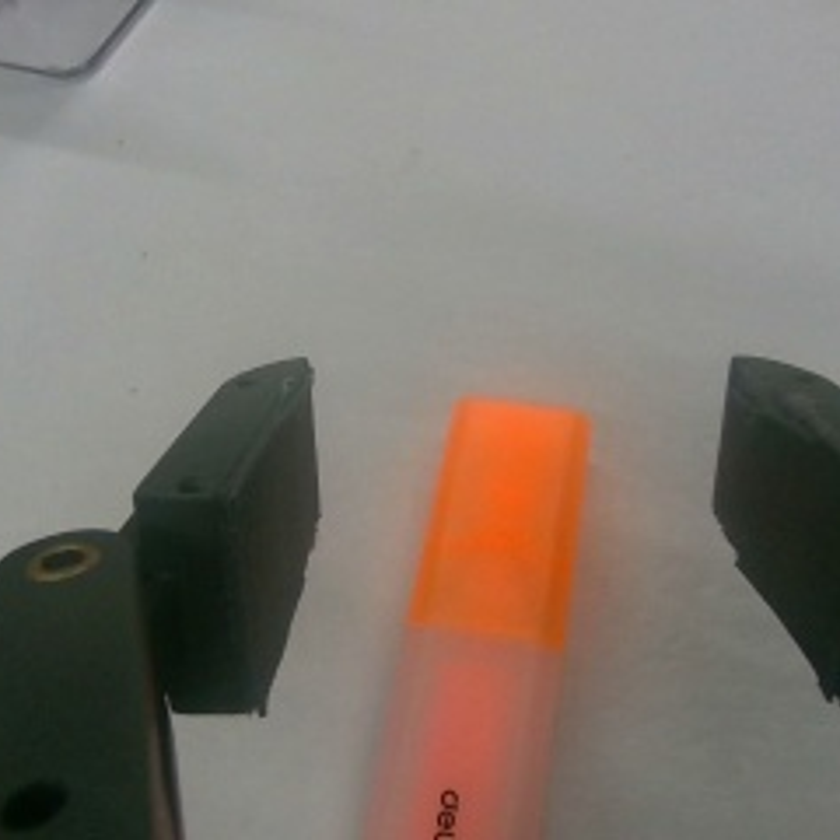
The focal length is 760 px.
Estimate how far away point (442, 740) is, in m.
0.108
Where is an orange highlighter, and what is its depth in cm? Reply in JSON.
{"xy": [467, 729], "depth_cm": 10.8}
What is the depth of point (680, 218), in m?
0.169
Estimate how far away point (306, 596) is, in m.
0.133
